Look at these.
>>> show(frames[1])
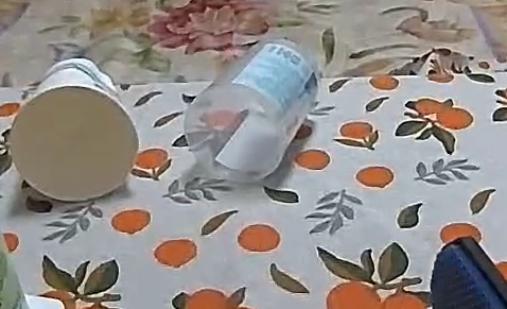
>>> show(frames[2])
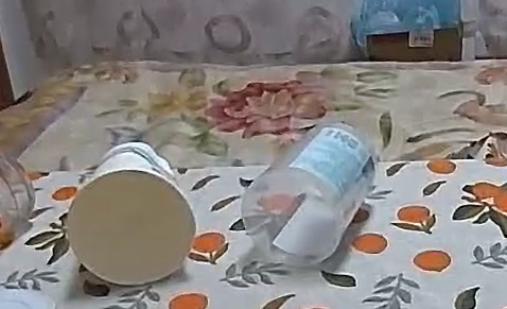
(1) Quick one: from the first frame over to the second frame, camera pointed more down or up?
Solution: up
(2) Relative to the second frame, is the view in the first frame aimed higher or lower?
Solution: lower
